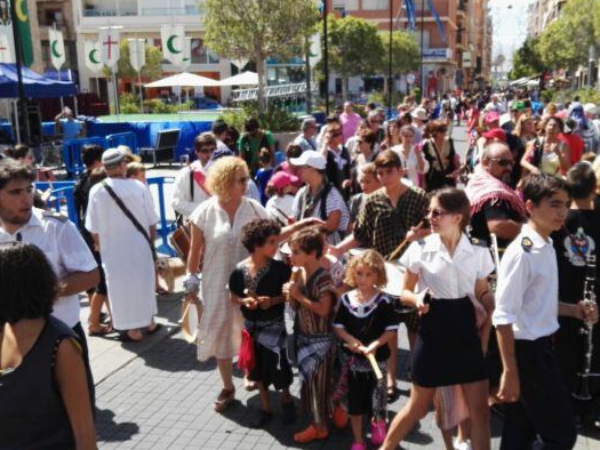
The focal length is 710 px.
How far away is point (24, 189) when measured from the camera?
12.4ft

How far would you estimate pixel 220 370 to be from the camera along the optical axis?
17.2 feet

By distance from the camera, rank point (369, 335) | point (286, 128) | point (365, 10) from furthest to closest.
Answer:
point (365, 10) > point (286, 128) > point (369, 335)

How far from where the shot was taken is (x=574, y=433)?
3.33 metres

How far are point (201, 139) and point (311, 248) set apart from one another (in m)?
3.44

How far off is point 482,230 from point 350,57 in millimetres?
43545

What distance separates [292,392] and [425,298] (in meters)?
2.10

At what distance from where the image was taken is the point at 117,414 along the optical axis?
5.18 meters

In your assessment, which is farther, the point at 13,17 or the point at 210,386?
the point at 13,17

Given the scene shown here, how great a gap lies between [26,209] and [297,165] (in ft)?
7.33

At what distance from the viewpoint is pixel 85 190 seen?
7.00m

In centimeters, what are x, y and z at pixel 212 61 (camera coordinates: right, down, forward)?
(-734, -1373, 6015)

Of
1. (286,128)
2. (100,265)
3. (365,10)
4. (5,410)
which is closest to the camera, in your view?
(5,410)

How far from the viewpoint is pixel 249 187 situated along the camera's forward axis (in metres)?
6.73

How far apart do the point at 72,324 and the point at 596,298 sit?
3.17 metres

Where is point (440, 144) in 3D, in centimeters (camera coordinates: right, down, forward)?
(191, -109, 955)

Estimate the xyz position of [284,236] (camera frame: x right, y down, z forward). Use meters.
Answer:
(-0.11, 0.09, 5.16)

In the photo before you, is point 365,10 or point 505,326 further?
point 365,10

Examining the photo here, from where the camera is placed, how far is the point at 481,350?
3.76 m

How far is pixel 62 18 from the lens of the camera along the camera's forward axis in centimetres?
5829

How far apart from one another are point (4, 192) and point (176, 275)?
167 inches

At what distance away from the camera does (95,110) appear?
42.4 meters

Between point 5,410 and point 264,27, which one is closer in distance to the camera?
point 5,410
